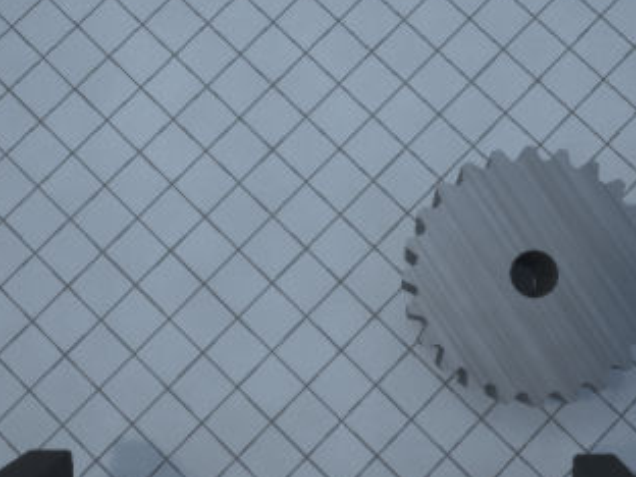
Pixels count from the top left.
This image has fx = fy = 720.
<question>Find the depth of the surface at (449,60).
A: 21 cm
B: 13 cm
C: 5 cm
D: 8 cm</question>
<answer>B: 13 cm</answer>
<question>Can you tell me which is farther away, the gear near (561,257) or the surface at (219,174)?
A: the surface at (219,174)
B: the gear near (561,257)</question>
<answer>A: the surface at (219,174)</answer>
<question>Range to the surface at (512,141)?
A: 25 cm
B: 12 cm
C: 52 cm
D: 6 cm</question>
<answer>B: 12 cm</answer>
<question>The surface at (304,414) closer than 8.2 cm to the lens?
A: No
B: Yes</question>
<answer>A: No</answer>
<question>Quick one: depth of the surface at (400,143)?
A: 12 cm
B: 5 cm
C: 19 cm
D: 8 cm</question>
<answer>A: 12 cm</answer>
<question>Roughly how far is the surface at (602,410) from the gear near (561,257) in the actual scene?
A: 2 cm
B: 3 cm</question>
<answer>B: 3 cm</answer>
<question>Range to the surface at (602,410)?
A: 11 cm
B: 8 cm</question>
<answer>A: 11 cm</answer>
